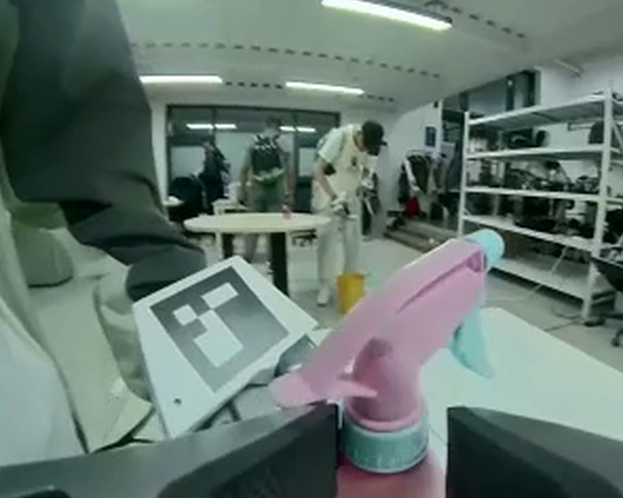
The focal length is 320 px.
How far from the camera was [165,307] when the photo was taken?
5.72 inches

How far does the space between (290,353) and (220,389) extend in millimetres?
39

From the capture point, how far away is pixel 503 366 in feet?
1.142

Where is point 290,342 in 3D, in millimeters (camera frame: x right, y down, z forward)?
(-11, 45, 153)

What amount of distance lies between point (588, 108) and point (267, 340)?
10.002ft

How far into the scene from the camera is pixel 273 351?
0.147 m

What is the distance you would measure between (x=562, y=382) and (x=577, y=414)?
0.196 feet

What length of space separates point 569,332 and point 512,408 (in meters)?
2.169

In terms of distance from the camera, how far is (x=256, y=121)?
4.995 meters

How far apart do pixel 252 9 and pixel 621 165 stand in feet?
11.890

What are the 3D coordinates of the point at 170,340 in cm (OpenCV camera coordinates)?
(-6.2, 3.9, 13.5)

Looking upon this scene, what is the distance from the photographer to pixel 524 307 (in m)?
2.201

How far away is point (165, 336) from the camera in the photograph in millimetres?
136

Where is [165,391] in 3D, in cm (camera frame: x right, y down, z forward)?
(-6.0, 5.5, 12.1)

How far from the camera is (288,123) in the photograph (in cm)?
498.9

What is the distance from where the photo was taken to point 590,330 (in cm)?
168.2

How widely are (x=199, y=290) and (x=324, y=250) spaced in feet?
7.855

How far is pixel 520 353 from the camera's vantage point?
1.206 feet
